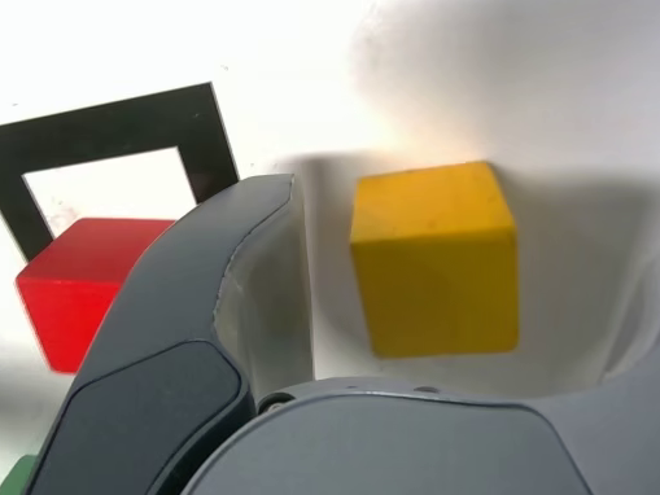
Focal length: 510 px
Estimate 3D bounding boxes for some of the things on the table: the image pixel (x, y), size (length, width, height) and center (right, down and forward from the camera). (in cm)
- yellow cube: [433, 250]; [3.8, 3.4, 5.0]; [2.8, 0.0, 14.6] cm

